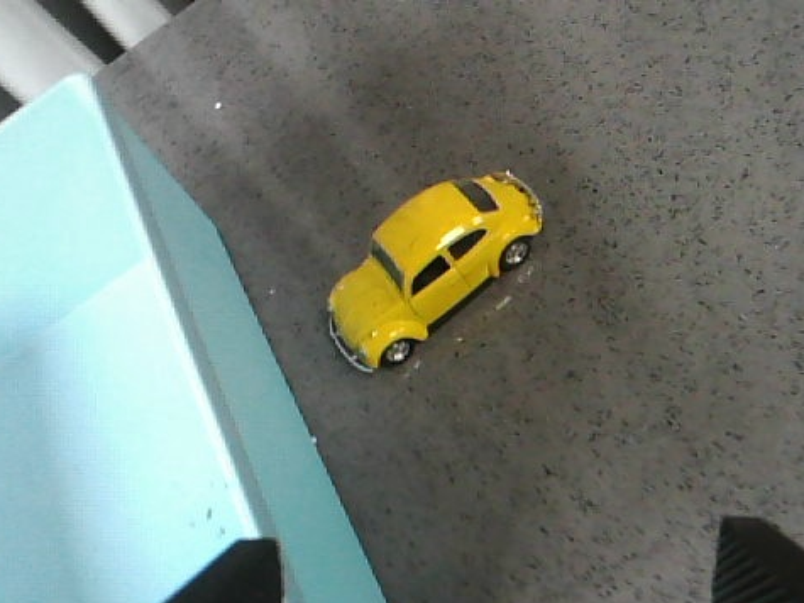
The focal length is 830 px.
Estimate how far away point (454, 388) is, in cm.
36.7
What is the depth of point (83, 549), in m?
0.387
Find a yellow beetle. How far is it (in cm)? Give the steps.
Position in the image: (461, 232)
Opposite edges: (390, 215), (462, 303)
Size in pixels = sqrt((462 - 390)^2 + (303 - 215)^2) = 114 px
True size: about 5.0 cm
Distance = focal length * true size / size in pixels = 830 * 5.0 / 114 = 36.4 cm
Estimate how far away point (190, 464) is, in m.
0.389
